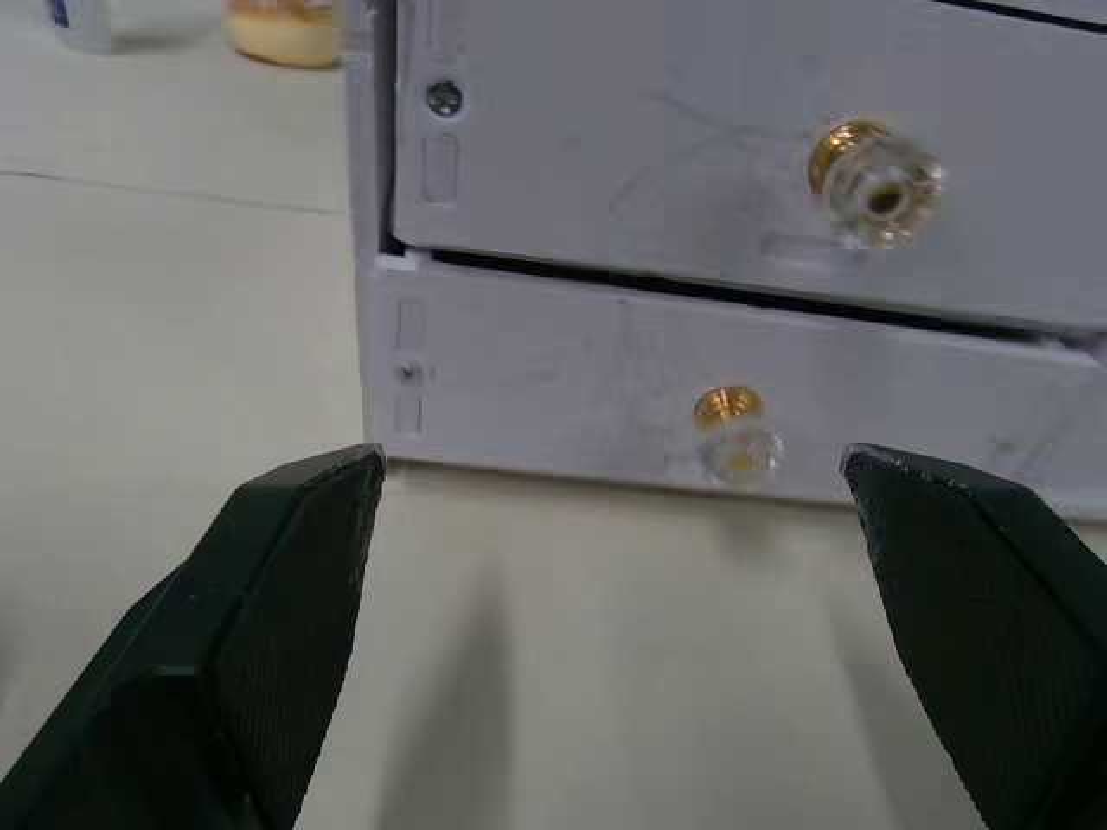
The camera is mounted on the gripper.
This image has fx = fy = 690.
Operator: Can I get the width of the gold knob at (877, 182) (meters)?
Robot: 0.022m
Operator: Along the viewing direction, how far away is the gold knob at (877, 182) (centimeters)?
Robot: 11.0cm
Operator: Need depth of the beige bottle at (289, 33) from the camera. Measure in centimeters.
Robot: 42.0cm
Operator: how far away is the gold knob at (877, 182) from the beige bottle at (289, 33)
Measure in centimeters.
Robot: 42.4cm
